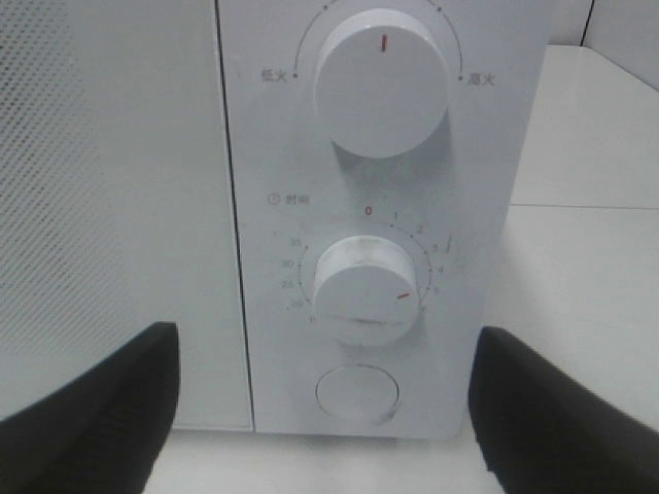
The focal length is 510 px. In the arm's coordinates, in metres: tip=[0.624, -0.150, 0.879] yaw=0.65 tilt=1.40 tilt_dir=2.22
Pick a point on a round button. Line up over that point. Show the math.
Round button: at (357, 391)
Spot straight below the gripper: below the image
Gap right in the image ≈ 0.015 m
Gap up in the image ≈ 0.065 m
Image right, in the arm's axes = (cos(yaw), sin(yaw)) = (cos(0.65), sin(0.65)) = (0.796, 0.605)
Image up, in the arm's axes = (-sin(yaw), cos(yaw)) = (-0.605, 0.796)
Move = gap right × image right + gap up × image up = 0.015 × (0.796, 0.605) + 0.065 × (-0.605, 0.796) = (-0.027, 0.061) m
New position = tip + move = (0.624, -0.150) + (-0.027, 0.061) = (0.597, -0.089) m
Length of the move = √((-0.027)² + 0.061²) = 0.067 m
Lined up to begin with (within 0.02 m)? 0.067 ≥ 0.02, so no
